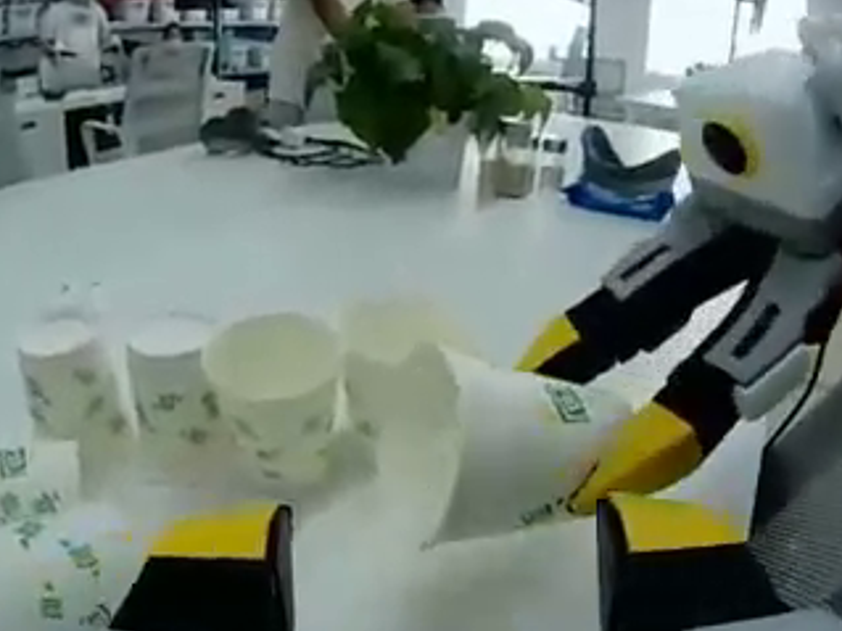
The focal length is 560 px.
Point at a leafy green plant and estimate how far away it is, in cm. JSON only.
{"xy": [402, 75], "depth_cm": 78.5}
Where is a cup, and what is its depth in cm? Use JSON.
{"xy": [273, 365], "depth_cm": 26.6}
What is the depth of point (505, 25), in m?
0.856
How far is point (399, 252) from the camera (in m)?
0.645
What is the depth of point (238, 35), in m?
5.096
